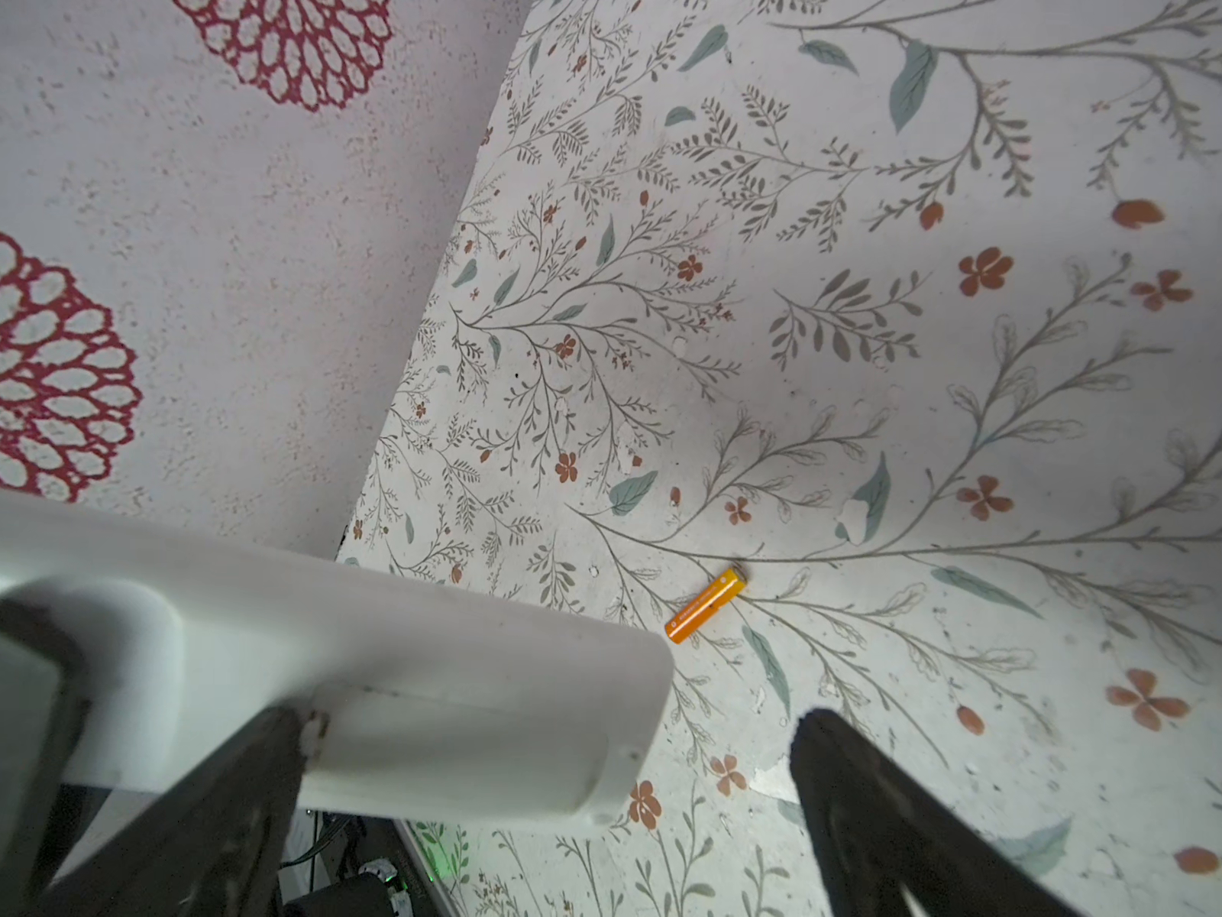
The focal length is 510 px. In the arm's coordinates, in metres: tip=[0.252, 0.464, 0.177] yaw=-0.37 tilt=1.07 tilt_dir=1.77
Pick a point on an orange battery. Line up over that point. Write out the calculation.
Orange battery: pixel (722, 590)
Where the gripper would land: (596, 729)
Error right in the image ≈ -0.032 m (measured parallel to the ground, though from here the point appears right of the landing spot)
Error up in the image ≈ 0.037 m
Image right, in the arm's axes = (cos(yaw), sin(yaw)) = (cos(-0.37), sin(-0.37)) = (0.932, -0.362)
Image up, in the arm's axes = (-sin(yaw), cos(yaw)) = (0.362, 0.932)
Move = error right × image right + error up × image up = -0.032 × (0.932, -0.362) + 0.037 × (0.362, 0.932) = (-0.016, 0.046) m
Target = tip + move = (0.252, 0.464) + (-0.016, 0.046) = (0.236, 0.510) m
Length of the move = √((-0.016)² + 0.046²) = 0.049 m
Lined up already (within 0.02 m)? 0.049 ≥ 0.02, so no
